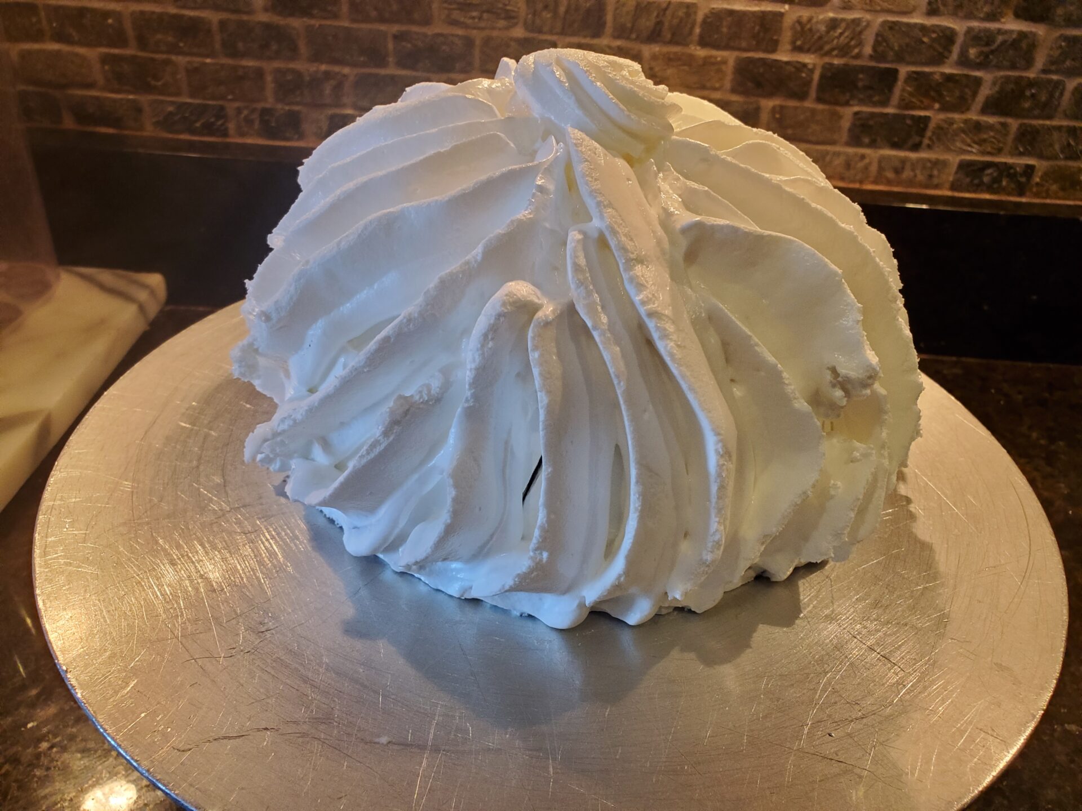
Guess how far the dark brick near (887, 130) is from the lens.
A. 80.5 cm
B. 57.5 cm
A. 80.5 cm
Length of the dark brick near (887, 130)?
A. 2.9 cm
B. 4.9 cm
B. 4.9 cm
